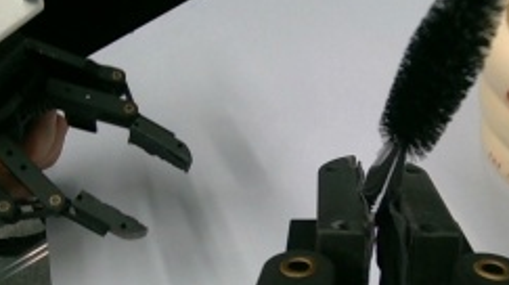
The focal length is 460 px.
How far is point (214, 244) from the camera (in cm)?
31.2
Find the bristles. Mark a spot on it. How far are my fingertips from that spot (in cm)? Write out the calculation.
Where the fingertips would meet: pixel (357, 185), depth ≈ 11.2 cm
Bristles: pixel (445, 55), depth ≈ 7.6 cm
Forward = object depth - fingertip depth = 7.6 - 11.2 = -3.6 cm
Right of the fingertips ≈ 1.2 cm
Down from the fingertips ≈ -2.4 cm
Straight-line distance = sqrt(forward^2 + right^2 + down^2) = sqrt((-3.6)^2 + 1.2^2 + (-2.4)^2) = 4.5 cm
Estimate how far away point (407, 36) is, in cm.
37.3
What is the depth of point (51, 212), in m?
0.238
